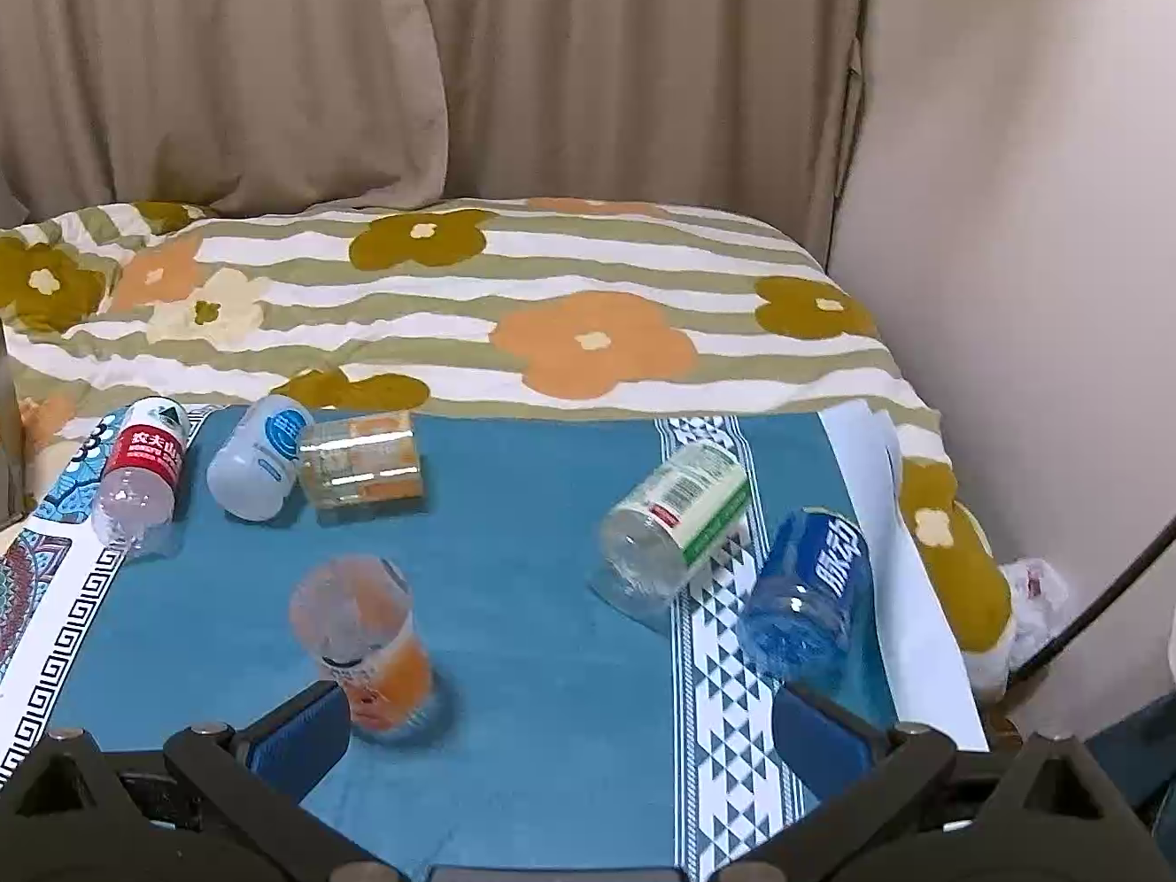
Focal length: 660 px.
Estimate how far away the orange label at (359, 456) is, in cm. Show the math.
Actual span ≈ 6.0 cm
Opposite edges: (356, 417), (364, 508)
Apparent span = √((364 − 356)² + (508 − 417)²) = 91 px
Depth = focal length × actual span / apparent span = 660 × 6.0 / 91 = 43.5 cm
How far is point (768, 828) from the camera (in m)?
0.29
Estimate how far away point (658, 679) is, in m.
0.35
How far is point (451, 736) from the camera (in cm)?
33.0
